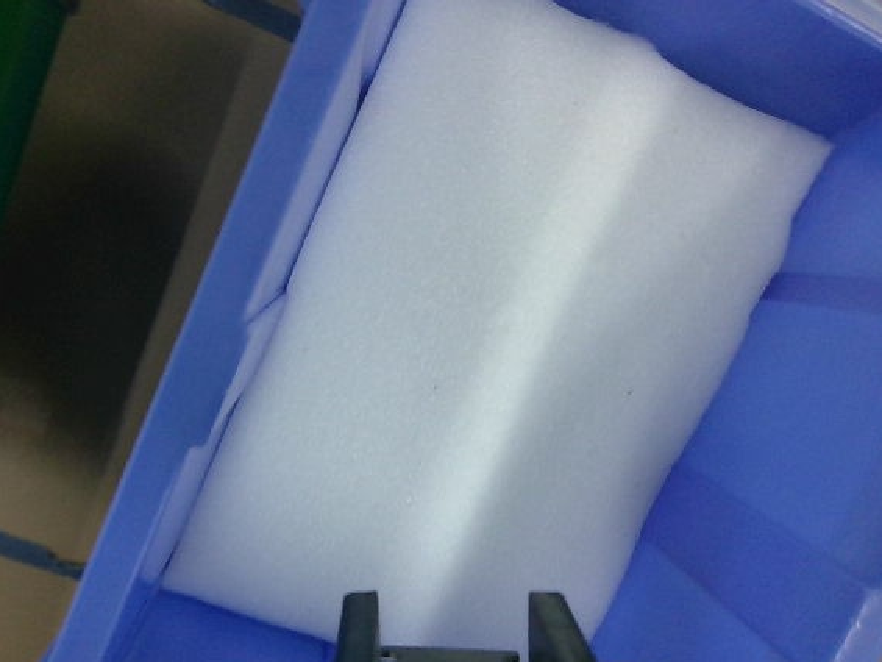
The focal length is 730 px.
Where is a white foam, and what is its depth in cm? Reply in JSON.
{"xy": [544, 250], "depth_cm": 27.7}
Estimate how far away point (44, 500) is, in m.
0.30
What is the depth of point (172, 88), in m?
0.28
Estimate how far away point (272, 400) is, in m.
0.28
